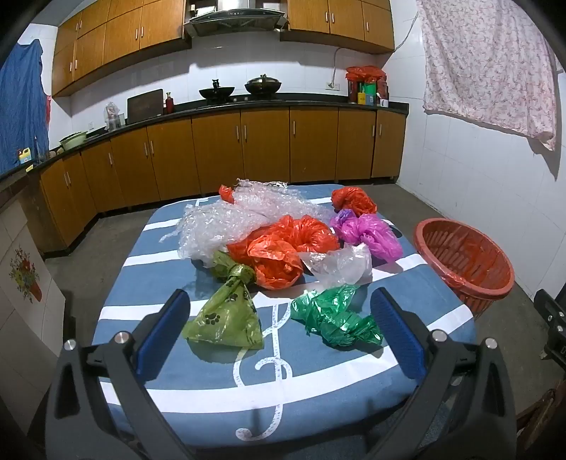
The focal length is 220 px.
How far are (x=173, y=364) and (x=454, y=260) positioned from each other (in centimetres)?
68.0

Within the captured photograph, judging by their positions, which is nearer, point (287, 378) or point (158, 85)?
point (287, 378)

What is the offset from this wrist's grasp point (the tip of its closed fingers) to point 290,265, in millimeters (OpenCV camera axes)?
(11, 8, 149)

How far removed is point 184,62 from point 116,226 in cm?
167.3

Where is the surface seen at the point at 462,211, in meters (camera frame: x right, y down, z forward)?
(1.405, -0.157, 1.253)

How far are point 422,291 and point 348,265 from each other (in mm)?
136

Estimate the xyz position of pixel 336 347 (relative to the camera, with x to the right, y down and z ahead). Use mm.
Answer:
(63, 134, 220)

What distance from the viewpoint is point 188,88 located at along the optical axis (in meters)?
1.644

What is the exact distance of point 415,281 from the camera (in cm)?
29.1

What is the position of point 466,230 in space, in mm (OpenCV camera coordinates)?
(496, -3, 428)

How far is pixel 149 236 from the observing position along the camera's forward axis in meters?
0.426

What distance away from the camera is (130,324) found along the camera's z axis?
0.234 m

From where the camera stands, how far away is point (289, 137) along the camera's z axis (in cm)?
162.1

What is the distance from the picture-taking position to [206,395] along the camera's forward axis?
0.552 ft

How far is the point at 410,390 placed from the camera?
0.156 meters

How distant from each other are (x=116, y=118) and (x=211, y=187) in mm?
1300

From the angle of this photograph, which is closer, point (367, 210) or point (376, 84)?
point (367, 210)

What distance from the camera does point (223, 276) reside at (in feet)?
1.023

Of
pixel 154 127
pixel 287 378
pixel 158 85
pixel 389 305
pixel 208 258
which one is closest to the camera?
pixel 389 305

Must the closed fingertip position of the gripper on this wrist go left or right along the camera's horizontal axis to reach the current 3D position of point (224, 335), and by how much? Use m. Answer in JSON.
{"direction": "left", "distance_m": 0.060}

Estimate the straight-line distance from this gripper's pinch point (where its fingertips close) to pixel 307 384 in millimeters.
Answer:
136

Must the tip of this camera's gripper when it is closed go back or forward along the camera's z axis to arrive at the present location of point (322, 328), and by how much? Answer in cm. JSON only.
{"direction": "forward", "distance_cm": 9.2}

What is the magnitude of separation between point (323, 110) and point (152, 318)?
5.986 ft

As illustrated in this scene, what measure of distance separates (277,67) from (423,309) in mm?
2285

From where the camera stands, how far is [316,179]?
1.868m

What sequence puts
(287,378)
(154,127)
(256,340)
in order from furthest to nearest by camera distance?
(154,127), (256,340), (287,378)

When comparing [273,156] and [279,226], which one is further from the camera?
[273,156]
